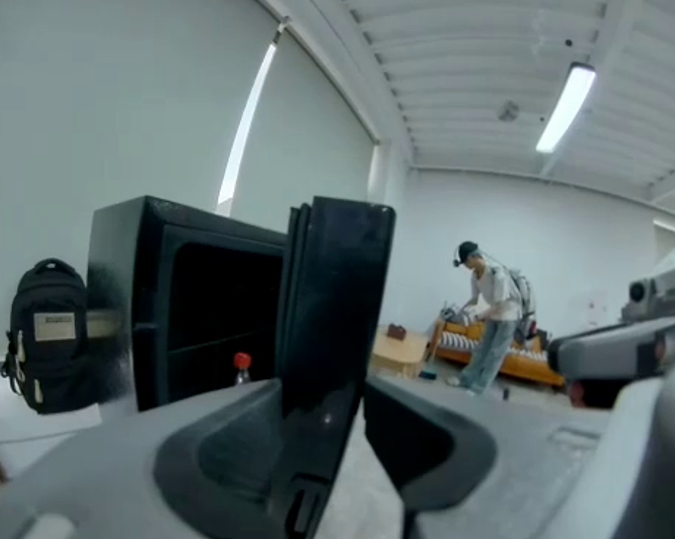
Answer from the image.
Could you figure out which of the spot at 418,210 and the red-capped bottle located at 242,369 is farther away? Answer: The spot at 418,210
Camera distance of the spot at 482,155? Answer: 268.5 centimeters
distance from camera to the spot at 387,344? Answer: 164.2 centimeters
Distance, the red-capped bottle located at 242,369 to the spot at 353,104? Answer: 228.6 centimeters
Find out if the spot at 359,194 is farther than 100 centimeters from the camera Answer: Yes
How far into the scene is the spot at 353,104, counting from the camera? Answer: 180.8 centimeters
